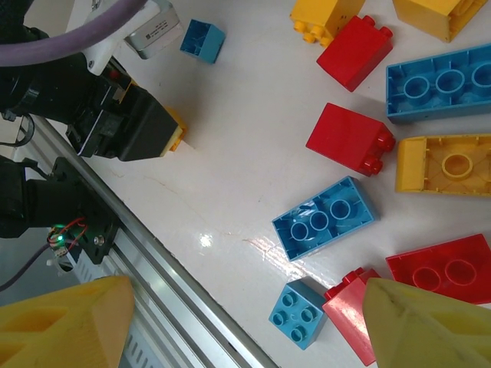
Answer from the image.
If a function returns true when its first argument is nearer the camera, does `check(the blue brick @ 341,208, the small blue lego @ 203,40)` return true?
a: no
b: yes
b
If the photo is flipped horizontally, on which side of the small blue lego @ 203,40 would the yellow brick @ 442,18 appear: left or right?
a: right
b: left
b
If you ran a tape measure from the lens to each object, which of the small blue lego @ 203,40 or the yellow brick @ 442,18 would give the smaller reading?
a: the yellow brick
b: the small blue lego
a
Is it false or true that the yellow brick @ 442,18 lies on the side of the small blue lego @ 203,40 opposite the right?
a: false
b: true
a
